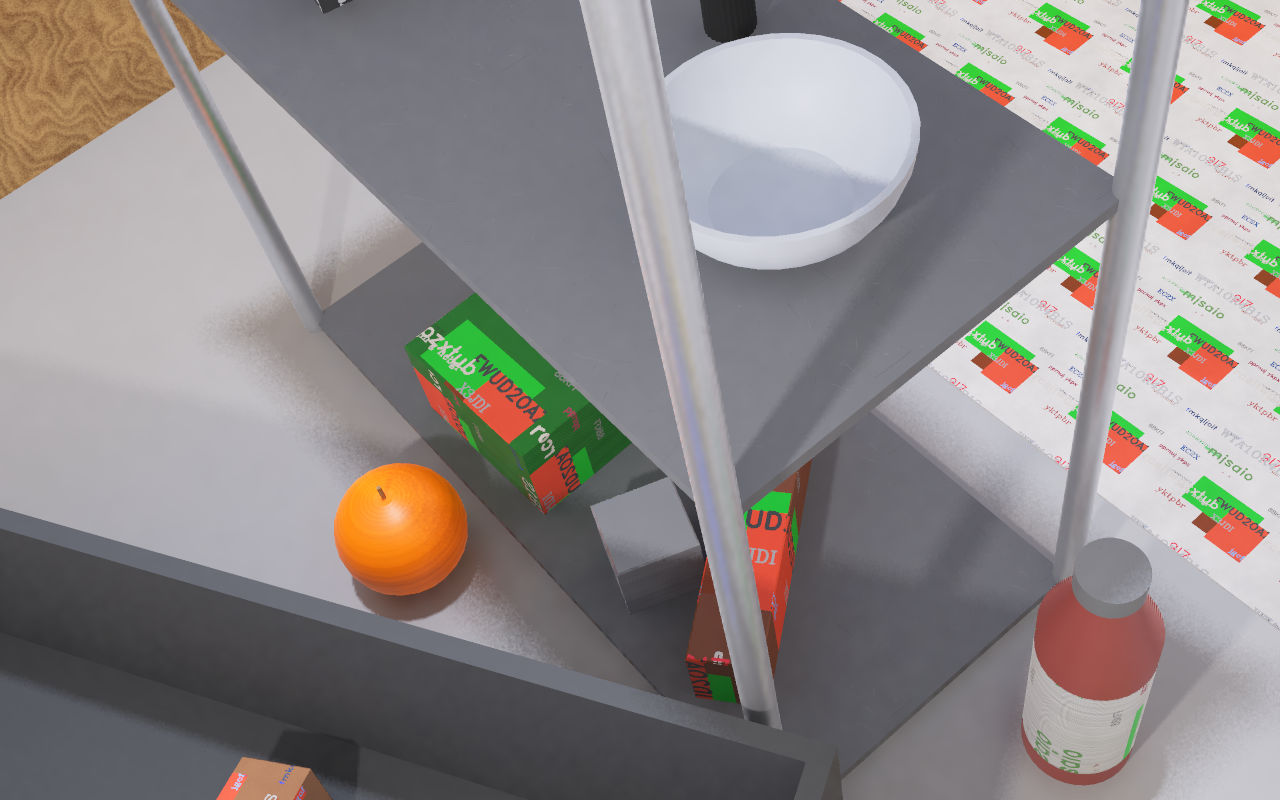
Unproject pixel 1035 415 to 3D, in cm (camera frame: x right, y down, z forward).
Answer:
(50.8, 2.0, 194.0)

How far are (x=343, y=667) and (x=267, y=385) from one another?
0.999 ft

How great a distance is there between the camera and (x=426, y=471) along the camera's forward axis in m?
0.821

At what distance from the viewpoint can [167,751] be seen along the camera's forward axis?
806 millimetres

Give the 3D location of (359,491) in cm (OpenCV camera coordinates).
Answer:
(-15.0, 4.9, 80.9)

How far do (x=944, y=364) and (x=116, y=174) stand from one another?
1.217 metres

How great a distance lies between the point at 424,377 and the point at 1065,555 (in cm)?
36.5

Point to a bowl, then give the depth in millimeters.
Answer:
(790, 147), 576 millimeters

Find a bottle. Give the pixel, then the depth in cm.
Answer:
(1092, 664), 62.8 cm

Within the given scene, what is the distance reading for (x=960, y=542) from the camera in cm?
80.3

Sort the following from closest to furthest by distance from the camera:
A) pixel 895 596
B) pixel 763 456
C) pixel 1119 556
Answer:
pixel 763 456, pixel 1119 556, pixel 895 596

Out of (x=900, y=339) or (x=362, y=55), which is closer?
(x=900, y=339)

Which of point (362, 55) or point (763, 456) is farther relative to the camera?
point (362, 55)

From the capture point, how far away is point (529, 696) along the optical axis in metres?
0.629

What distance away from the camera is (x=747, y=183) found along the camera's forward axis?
56.9 centimetres

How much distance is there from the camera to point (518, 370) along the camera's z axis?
83.3 cm

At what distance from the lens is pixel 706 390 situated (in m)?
0.423

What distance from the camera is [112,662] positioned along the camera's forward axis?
830mm

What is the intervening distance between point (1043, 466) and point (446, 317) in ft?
1.128
